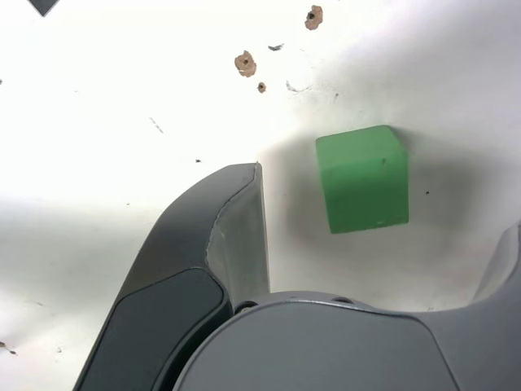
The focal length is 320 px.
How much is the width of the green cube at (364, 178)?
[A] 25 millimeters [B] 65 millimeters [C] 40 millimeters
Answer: C
